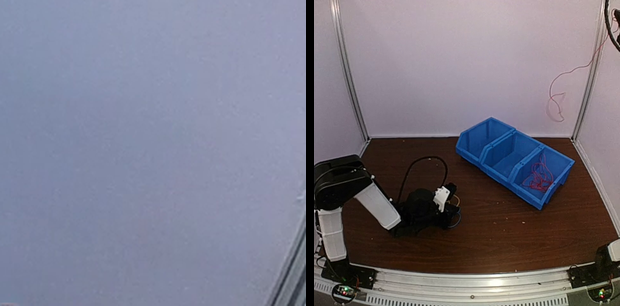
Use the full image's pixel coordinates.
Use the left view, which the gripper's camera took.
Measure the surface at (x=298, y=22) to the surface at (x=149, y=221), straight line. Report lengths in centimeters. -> Roughly 26.6 cm.
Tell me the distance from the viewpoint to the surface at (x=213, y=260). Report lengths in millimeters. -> Roughly 586 mm.
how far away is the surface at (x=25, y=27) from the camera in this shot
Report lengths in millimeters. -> Roughly 527 mm.
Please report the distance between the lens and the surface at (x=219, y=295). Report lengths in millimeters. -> Roughly 595 mm.
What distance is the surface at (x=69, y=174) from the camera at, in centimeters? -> Roughly 55.8 cm.
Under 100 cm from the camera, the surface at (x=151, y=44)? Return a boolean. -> True
